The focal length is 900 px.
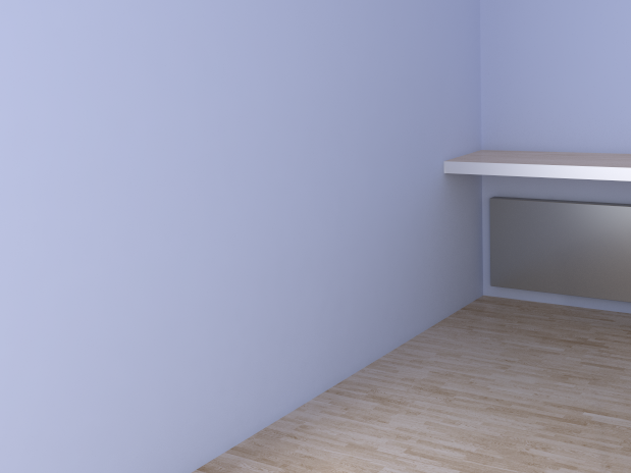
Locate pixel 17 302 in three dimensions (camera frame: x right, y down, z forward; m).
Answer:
(-0.84, 0.19, 2.56)

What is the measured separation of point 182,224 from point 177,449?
79 centimetres

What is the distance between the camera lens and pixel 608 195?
4.67 meters

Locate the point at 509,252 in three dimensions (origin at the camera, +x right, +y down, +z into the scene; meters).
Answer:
(1.07, 0.09, 4.97)

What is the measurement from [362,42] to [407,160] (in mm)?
671

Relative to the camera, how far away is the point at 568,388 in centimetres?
379

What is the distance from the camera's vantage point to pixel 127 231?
2886 mm

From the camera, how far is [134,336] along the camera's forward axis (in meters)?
2.94

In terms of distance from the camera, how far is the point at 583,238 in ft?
15.5

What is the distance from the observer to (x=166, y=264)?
3042 mm

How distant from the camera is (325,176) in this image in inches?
149

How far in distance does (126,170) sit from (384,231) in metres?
1.65

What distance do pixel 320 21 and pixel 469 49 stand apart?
1.39m

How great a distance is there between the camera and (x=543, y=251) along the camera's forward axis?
485cm

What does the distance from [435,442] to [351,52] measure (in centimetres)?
166

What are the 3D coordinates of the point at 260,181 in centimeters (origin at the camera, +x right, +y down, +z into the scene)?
(-21, -21, 342)

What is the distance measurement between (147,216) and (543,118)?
2.60 m

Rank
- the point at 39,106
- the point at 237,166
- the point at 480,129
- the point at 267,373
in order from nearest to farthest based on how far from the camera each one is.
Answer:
the point at 39,106 < the point at 237,166 < the point at 267,373 < the point at 480,129

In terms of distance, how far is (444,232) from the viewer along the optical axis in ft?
15.5

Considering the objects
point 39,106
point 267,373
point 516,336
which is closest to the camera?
point 39,106

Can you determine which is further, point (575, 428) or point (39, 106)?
point (575, 428)

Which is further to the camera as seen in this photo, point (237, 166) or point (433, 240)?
point (433, 240)

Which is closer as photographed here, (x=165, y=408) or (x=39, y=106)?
(x=39, y=106)
